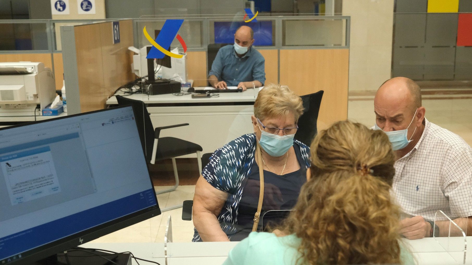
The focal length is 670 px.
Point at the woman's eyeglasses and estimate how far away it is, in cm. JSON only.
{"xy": [277, 129], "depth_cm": 244.0}
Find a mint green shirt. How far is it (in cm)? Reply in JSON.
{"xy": [276, 250], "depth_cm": 165.2}
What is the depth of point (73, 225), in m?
1.869
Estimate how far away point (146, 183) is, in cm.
197.2
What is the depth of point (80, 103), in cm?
336.9
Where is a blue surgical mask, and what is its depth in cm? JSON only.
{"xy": [399, 136], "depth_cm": 234.2}
